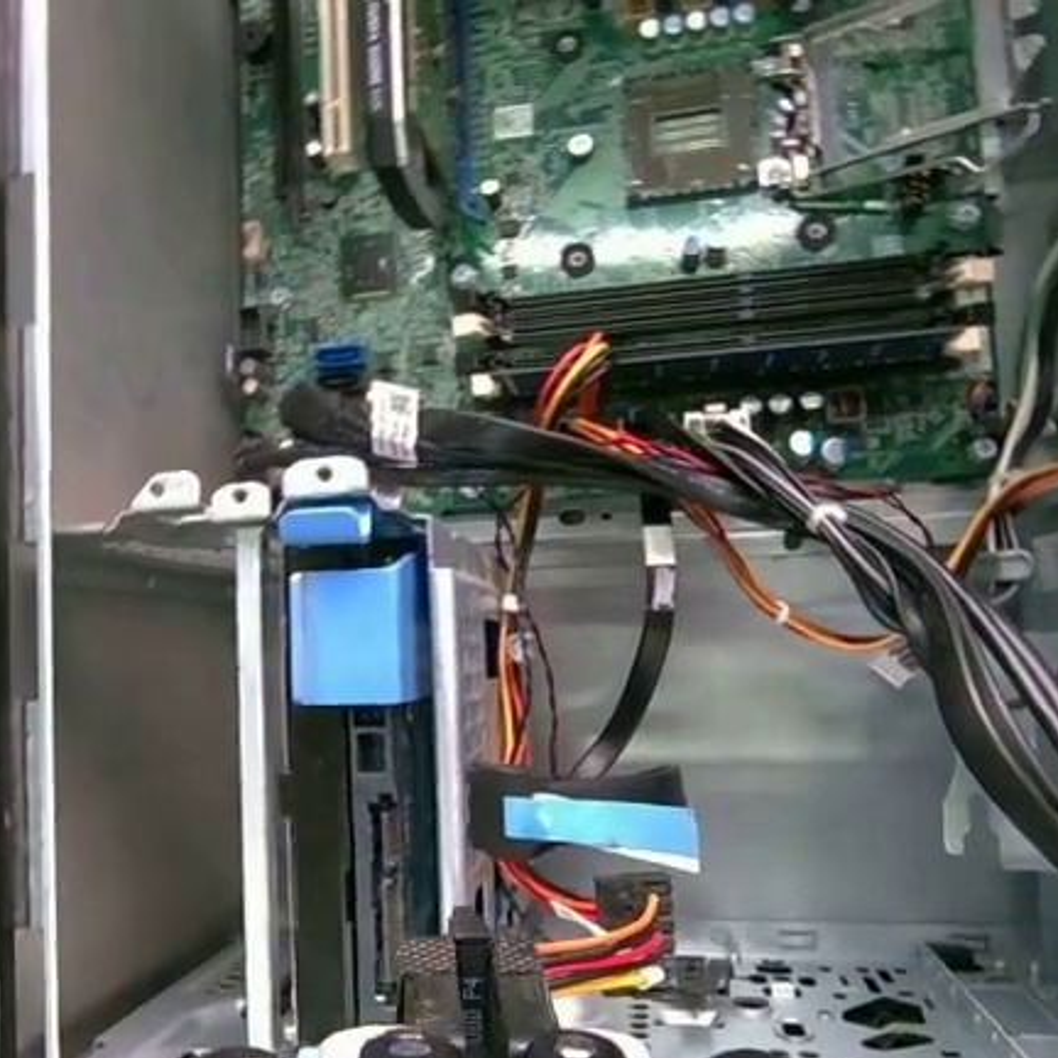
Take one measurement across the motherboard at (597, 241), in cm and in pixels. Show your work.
Physical size ≈ 24.2 cm
Edges: (243, 241), (988, 241)
Apparent size = 988 − 243 = 745 px
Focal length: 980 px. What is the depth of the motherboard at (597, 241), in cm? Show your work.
Distance from the camera = focal length × physical size ÷ apparent size = 980 × 24.2 ÷ 745 = 31.8 cm
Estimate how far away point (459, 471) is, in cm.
26.5
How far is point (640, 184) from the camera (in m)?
0.319
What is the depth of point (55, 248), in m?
0.240
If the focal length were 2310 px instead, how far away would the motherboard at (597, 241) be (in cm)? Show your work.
Distance from the camera = focal length × physical size ÷ apparent size = 2310 × 24.2 ÷ 745 = 75.0 cm
